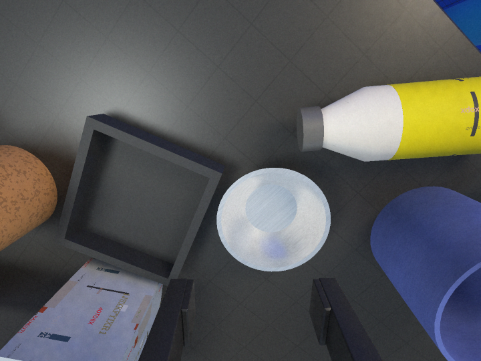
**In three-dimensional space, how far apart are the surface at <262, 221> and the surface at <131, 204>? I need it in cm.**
approximately 11 cm

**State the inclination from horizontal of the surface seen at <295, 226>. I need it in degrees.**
approximately 51 degrees

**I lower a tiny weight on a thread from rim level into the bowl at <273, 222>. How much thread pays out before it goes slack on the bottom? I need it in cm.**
approximately 3 cm

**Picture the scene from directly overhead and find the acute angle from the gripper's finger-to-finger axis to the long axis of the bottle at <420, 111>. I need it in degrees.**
approximately 5 degrees

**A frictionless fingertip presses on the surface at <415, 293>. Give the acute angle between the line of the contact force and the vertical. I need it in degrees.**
approximately 90 degrees

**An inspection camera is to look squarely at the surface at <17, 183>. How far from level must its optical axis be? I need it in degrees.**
approximately 1 degree

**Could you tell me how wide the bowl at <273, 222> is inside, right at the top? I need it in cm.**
approximately 8 cm

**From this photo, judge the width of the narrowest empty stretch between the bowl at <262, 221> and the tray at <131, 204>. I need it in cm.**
approximately 1 cm

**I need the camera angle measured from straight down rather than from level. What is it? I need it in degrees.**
approximately 17 degrees

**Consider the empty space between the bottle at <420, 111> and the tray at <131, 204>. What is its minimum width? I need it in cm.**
approximately 6 cm

